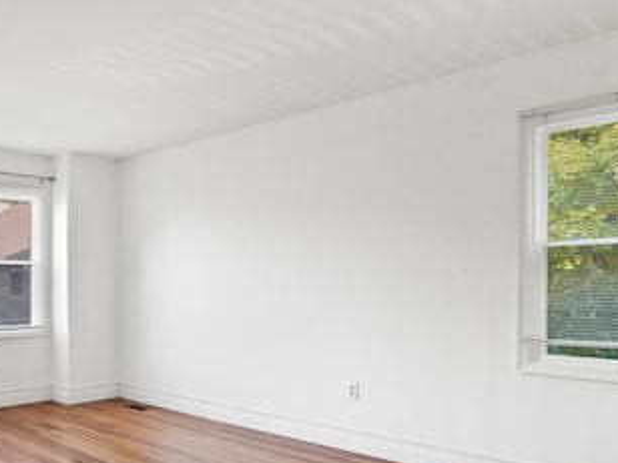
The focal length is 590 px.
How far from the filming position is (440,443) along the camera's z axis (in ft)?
13.5

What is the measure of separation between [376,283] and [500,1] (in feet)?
6.49

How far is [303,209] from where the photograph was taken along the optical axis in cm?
491

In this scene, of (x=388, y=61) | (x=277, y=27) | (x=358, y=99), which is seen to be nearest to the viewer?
(x=277, y=27)

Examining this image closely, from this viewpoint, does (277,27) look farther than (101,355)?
No

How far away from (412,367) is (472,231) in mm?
1005

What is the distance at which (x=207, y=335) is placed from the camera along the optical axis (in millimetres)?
5475

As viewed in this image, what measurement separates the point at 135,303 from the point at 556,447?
4084mm

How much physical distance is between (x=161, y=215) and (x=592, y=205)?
3743 mm

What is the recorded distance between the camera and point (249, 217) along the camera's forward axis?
525cm

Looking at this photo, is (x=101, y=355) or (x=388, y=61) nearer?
(x=388, y=61)

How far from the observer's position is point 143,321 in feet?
19.8

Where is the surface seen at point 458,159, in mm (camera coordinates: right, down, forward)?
(922, -453, 4199)

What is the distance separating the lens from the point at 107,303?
616 cm

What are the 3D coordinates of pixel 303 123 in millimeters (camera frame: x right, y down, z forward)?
(-80, -865, 4952)

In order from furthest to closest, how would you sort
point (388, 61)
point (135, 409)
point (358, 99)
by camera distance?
point (135, 409)
point (358, 99)
point (388, 61)

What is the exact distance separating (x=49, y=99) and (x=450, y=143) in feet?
9.37

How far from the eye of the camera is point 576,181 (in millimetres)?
3936

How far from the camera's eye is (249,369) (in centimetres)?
515

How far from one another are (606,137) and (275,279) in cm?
244

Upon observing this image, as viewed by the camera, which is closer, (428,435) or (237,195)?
(428,435)

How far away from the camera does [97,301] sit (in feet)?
19.9

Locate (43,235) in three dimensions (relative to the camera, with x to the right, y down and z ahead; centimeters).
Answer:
(-288, 3, 596)
